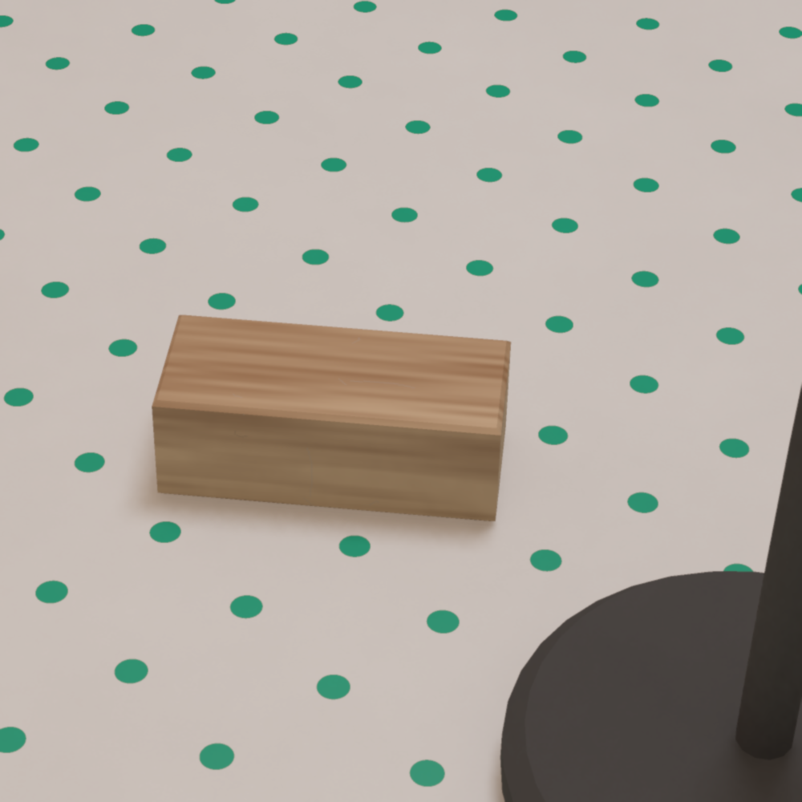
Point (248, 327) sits sixty centimetres from the camera.
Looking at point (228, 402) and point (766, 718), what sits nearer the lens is point (766, 718).
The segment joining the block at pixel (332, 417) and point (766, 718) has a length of fourteen centimetres.
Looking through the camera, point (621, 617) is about fifty-four centimetres away.
